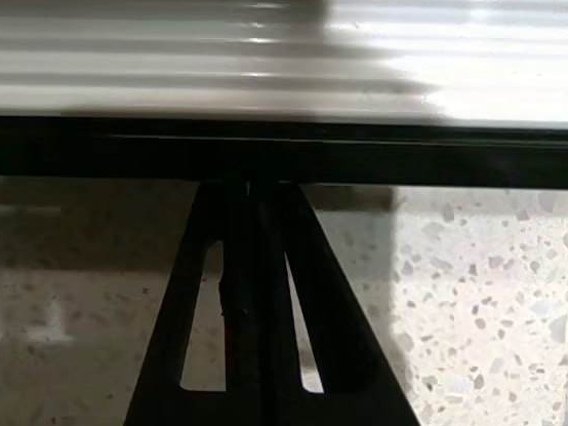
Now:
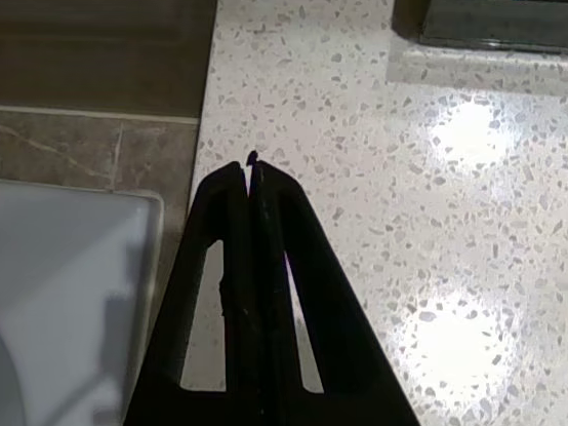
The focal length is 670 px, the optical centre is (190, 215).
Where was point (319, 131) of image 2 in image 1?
out of view
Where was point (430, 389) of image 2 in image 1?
out of view
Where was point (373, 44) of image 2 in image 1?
out of view
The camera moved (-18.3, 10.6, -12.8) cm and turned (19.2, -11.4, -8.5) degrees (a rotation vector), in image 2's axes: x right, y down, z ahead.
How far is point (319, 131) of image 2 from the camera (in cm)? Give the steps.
Same point in image 1: out of view, so can't triangulate
Estimated depth: about 32.4 cm
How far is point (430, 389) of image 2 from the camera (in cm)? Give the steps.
Same point in image 1: out of view, so can't triangulate
Estimated depth: about 29.5 cm
